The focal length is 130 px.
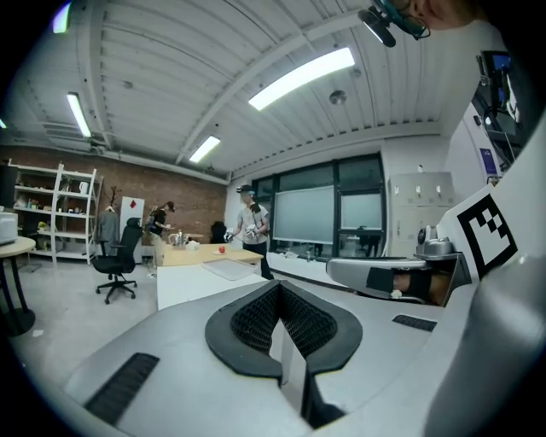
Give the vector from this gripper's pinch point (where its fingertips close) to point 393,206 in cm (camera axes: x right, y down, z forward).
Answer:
(151.7, -17.2, 123.9)

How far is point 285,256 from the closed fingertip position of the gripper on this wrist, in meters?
3.006

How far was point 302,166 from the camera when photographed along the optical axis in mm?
3065

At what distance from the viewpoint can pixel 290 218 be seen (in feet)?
10.370

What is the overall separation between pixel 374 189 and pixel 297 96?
79.37 inches

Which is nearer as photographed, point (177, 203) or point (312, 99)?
point (312, 99)

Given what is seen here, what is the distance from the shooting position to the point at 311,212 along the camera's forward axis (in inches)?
111.93

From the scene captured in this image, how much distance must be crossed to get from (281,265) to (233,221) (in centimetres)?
216.6

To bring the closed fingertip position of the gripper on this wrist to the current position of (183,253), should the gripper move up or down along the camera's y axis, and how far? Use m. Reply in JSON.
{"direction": "down", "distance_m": 0.343}

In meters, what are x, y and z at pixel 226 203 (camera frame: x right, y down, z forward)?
(-1.781, -0.445, 4.410)

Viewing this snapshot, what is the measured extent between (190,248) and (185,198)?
2784 mm

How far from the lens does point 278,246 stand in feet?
10.891

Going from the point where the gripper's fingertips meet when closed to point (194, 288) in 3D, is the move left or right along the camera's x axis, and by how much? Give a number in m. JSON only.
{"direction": "left", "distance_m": 0.430}

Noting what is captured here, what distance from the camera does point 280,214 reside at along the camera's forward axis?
335.5 centimetres

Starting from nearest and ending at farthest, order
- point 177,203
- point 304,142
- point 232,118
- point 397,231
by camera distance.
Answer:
point 397,231 → point 232,118 → point 304,142 → point 177,203

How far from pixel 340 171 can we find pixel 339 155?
34.5 cm

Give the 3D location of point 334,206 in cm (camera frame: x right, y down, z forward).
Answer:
(115.4, -18.1, 244.3)

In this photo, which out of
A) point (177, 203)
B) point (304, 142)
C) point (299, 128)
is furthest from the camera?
point (177, 203)

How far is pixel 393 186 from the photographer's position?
1326 millimetres

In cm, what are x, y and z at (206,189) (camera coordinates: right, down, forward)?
(-230.0, -86.4, 392.3)

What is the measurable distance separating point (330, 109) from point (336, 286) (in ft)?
9.722

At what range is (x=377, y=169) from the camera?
6.795 feet

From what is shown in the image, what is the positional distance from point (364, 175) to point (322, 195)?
970 mm

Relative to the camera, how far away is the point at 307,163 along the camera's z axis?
2847mm

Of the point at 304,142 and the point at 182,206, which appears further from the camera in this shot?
the point at 182,206

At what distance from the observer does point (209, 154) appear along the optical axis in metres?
2.963

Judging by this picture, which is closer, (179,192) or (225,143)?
(225,143)
